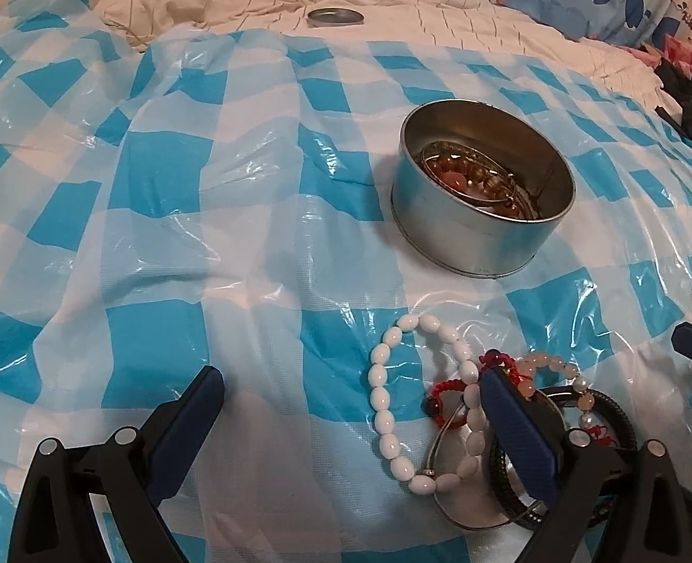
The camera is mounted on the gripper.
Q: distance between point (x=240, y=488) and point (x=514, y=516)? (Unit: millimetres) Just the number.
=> 105
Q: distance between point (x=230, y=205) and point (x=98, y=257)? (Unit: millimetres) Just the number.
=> 74
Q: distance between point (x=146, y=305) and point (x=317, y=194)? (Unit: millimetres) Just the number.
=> 103
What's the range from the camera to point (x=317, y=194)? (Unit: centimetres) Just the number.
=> 15.7
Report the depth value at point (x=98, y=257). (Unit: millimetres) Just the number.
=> 120
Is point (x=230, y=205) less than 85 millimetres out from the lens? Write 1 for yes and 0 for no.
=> 0
